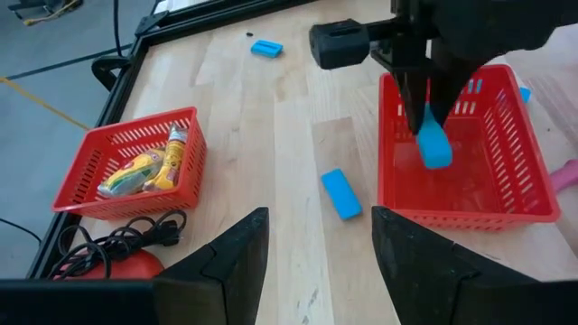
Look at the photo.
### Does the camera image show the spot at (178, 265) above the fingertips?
No.

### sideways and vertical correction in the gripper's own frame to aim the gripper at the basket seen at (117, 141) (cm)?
Go 23 centimeters to the left and 4 centimeters down.

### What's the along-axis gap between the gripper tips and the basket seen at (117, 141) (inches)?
Around 10 inches to go.

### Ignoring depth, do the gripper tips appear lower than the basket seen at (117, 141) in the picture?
Yes.

